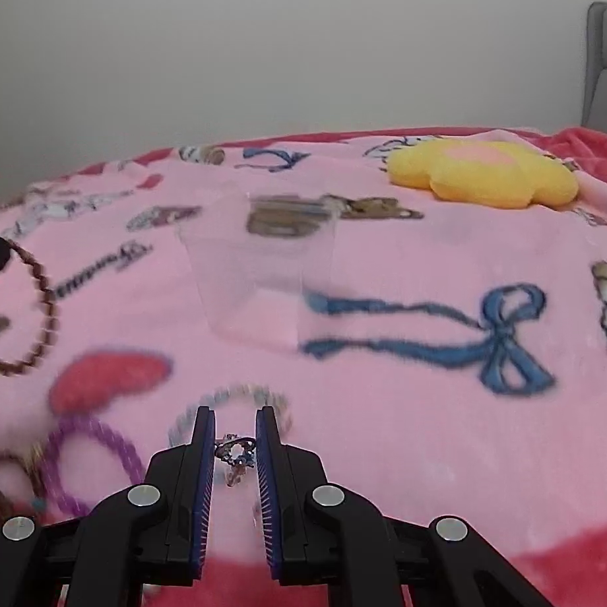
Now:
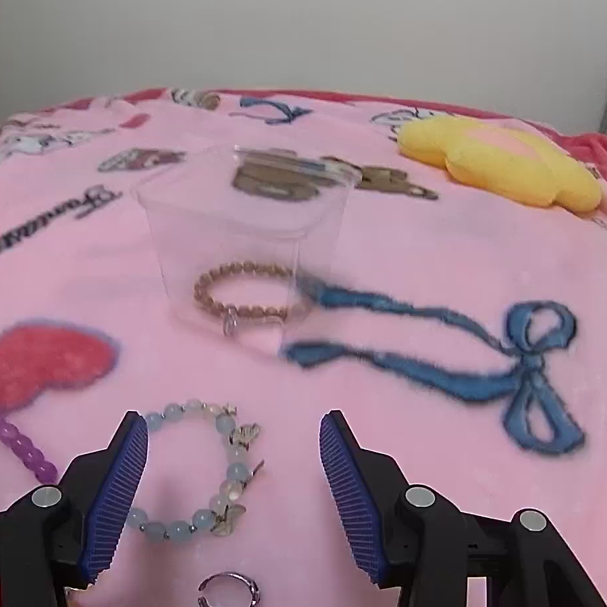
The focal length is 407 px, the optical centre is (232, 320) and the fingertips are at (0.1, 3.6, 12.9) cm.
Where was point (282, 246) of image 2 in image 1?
[291, 273]
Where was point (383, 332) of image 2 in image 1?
[378, 326]
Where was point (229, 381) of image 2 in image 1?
[262, 371]
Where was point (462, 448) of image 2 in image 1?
[445, 398]
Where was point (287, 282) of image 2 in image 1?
[298, 299]
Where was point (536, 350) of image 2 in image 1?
[507, 322]
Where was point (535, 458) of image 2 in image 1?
[509, 399]
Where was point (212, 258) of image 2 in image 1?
[239, 286]
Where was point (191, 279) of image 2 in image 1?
[225, 302]
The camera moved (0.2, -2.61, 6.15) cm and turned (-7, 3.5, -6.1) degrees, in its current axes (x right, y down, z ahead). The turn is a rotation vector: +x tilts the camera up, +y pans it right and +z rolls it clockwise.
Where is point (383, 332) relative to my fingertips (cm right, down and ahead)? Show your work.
Same point in image 1: (378, 326)
Lens distortion: small
With the camera's turn undone = (378, 326) rotated by (7, -3.5, 6.1) degrees = (352, 291)
Disparity in y = 291 − 332 = -41 px
Pixels from centre = 291 − 320 = -29 px
Depth = (focal length × move down − pixels from centre × move ahead) ÷ disparity = (407 × (-2.61) − (-29) × 6.15) ÷ (-41) = (-1062.27 − (-178.35)) ÷ (-41) = -883.92 ÷ (-41) = 21.6 cm
Right of the camera ≈ 8.4 cm
Down from the camera ≈ 0.7 cm
From the fingertips = (right, down, depth) − fingertips = (8.4, 0.7, 21.6) − (0.1, 3.6, 12.9) = (8.3, -2.9, 8.7) cm
If I closed now, would that point be between the fingertips? no
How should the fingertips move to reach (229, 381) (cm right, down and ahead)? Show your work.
Same point in image 1: (262, 371)
Lens distortion: small
With the camera's turn undone = (262, 371) rotated by (7, -3.5, 6.1) degrees = (234, 323)
Disparity in y = 323 − 381 = -58 px
Pixels from centre = 323 − 320 = 3 px
Depth = (focal length × move down − pixels from centre × move ahead) ÷ disparity = (407 × (-2.61) − 3 × 6.15) ÷ (-58) = (-1062.27 − 18.45) ÷ (-58) = -1080.72 ÷ (-58) = 18.6 cm
Right of the camera = (x − centre x) × depth ÷ focal length = (229 − 232) × 18.6 ÷ 407 = -0.1 cm
Down from the camera = (y − centre y) × depth ÷ focal length = (381 − 320) × 18.6 ÷ 407 = 2.8 cm
From the fingertips = (right, down, depth) − fingertips = (-0.1, 2.8, 18.6) − (0.1, 3.6, 12.9) = (-0.2, -0.8, 5.7) cm
If I closed now, would that point be between the fingertips? no
